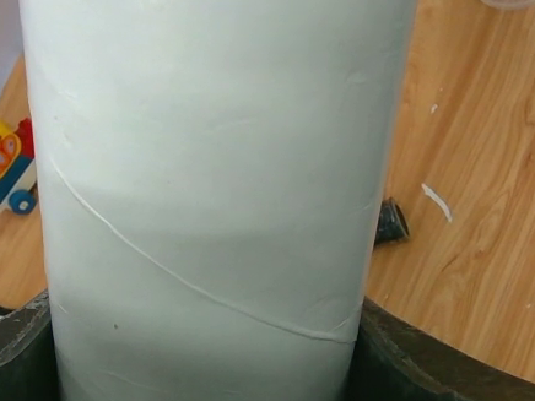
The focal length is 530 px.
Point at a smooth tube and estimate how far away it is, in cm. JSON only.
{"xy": [216, 26], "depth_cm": 6.3}
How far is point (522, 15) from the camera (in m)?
0.367
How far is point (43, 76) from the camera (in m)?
0.076
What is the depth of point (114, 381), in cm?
8.7
